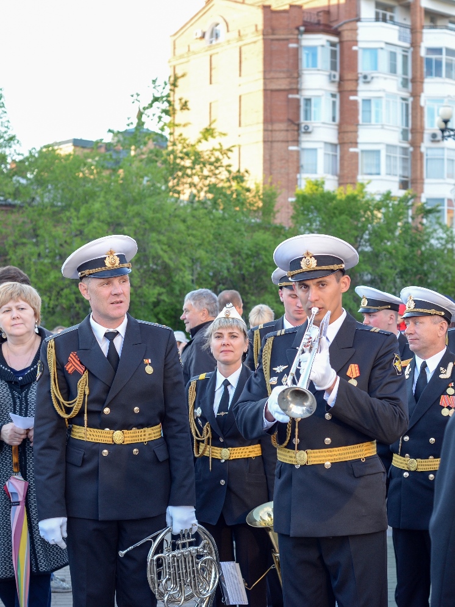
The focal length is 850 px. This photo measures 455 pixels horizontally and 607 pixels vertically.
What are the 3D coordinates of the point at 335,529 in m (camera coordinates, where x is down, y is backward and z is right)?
(1.13, -4.29, 0.54)

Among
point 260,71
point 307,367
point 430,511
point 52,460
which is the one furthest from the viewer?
point 260,71

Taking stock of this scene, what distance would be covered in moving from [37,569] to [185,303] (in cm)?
390

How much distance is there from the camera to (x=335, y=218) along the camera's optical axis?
3869 centimetres

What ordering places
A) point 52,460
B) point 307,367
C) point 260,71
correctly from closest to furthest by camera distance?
point 307,367
point 52,460
point 260,71

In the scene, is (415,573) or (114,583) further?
(415,573)

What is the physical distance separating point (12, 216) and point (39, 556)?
71.3 feet

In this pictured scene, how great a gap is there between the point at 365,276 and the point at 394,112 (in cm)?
1403

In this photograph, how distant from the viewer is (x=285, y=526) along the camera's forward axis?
4.45 m

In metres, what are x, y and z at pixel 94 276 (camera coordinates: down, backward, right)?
(-0.17, -5.14, -0.80)

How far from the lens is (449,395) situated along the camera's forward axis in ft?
20.0

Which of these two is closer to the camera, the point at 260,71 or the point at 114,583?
the point at 114,583

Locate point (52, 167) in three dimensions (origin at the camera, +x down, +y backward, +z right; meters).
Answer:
(-4.26, -26.75, -5.49)

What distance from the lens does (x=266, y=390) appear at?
4.71 meters

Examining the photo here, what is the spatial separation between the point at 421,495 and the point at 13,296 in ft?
10.3

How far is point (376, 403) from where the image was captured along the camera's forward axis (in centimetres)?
427

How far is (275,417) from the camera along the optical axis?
412 centimetres

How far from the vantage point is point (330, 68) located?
48656mm

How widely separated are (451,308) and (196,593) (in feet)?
9.03

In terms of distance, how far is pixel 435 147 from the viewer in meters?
50.7

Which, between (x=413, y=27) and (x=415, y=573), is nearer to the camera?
(x=415, y=573)

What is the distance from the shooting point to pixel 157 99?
3050 cm

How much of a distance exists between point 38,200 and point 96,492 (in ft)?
75.4
